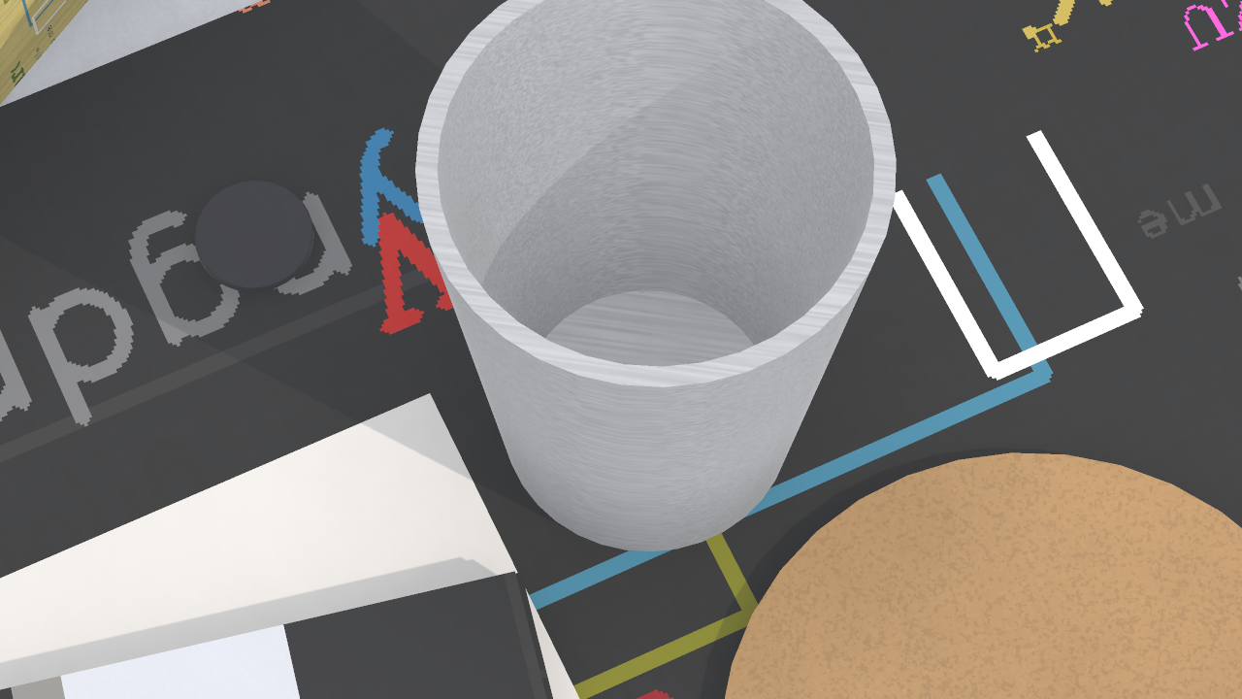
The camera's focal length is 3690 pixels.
Straight-line distance, the cup at x=653, y=244 to pixel x=999, y=70: 2.9 inches.
The distance from the camera to the cup at x=653, y=244 comes out to 22.8 inches.
The camera sees pixel x=923, y=612 at a depth of 22.4 inches.
From where the picture was taken, pixel x=122, y=588 is about 22.6 inches away.
